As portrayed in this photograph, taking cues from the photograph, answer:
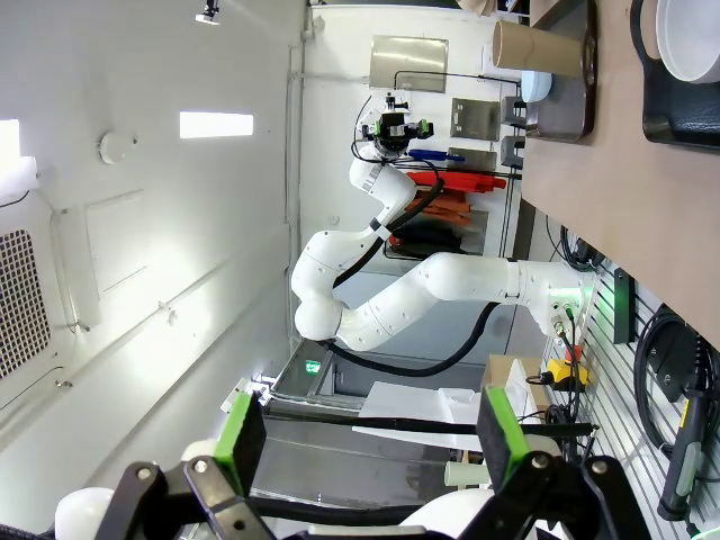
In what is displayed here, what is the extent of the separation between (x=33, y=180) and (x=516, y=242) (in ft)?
14.085

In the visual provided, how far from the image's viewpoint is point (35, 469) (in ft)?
3.916

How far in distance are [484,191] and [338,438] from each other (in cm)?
288.2

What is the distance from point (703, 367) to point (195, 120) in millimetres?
2810

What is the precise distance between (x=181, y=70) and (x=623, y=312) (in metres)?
2.587

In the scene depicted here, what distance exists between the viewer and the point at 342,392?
17.637 feet

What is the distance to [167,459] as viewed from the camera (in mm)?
2320

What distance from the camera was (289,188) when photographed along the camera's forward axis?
4459 mm

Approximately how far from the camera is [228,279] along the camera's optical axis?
320.1 cm

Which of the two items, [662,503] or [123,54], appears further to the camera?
[123,54]

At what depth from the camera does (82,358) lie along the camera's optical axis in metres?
1.576

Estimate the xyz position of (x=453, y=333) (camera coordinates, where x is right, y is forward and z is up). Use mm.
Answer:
(976, 4390, -584)

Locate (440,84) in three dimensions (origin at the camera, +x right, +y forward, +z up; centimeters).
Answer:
(81.6, 402.7, 211.9)

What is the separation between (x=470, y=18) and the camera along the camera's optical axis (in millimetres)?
3695

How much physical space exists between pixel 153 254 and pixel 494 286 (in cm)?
197.8

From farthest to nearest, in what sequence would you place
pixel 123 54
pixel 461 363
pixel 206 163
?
1. pixel 461 363
2. pixel 206 163
3. pixel 123 54

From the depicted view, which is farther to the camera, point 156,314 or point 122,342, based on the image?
point 156,314

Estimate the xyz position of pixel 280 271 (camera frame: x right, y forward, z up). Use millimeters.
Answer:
(-935, 4453, 97)

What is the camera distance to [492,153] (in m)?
4.137

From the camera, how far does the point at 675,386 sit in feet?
1.506

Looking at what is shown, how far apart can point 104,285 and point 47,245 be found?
45.9 cm

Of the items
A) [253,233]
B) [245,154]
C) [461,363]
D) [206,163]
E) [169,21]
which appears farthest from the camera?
[461,363]

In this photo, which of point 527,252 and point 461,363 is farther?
point 461,363
